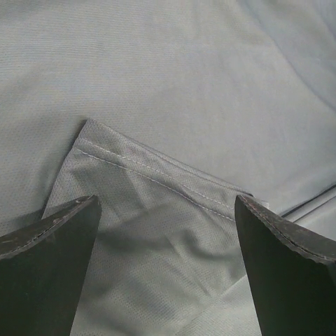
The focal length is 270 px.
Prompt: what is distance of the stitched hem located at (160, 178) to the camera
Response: 17.3 centimetres.

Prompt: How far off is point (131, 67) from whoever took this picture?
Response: 16.3 centimetres.

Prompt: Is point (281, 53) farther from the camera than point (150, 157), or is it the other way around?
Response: Point (281, 53).

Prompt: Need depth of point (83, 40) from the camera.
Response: 15.0 centimetres.

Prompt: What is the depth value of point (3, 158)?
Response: 13.4 centimetres.

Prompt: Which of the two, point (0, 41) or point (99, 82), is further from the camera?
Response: Point (99, 82).

